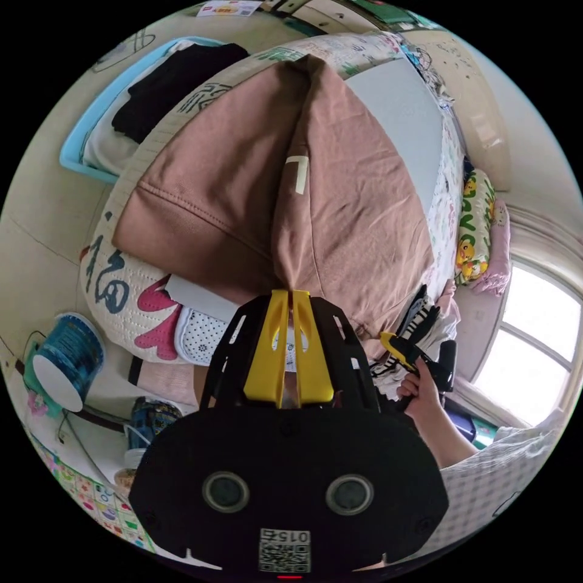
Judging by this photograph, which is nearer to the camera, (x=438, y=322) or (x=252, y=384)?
(x=252, y=384)

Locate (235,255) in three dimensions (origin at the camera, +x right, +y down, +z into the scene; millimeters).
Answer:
(-55, -41, 158)

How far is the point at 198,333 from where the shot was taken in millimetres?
165

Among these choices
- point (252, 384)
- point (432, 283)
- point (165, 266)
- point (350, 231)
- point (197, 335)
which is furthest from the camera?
point (432, 283)

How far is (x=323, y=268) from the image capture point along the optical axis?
211mm

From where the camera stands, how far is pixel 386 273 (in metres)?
0.273

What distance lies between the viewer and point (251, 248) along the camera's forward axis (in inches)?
6.36

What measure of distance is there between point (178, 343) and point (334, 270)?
0.682 feet

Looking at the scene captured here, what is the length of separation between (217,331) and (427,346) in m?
0.649

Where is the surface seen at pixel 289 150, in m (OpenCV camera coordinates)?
(-0.004, -0.155, 0.141)

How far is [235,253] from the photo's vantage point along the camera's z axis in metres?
0.157

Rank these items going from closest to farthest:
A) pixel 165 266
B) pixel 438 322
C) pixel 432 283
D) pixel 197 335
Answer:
pixel 165 266, pixel 197 335, pixel 438 322, pixel 432 283

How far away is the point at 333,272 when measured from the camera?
0.724 feet

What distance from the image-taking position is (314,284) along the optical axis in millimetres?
214

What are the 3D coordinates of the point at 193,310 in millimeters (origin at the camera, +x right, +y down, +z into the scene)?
(-103, 12, 159)

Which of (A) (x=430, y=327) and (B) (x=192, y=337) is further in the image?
(A) (x=430, y=327)

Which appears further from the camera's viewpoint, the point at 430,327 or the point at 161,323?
the point at 430,327

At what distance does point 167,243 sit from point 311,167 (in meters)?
0.160

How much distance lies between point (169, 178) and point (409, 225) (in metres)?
0.388

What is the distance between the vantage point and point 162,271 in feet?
0.445

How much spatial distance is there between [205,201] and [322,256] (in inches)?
5.59

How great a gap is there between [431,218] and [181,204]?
27.10 inches

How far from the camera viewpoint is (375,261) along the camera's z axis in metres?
0.251
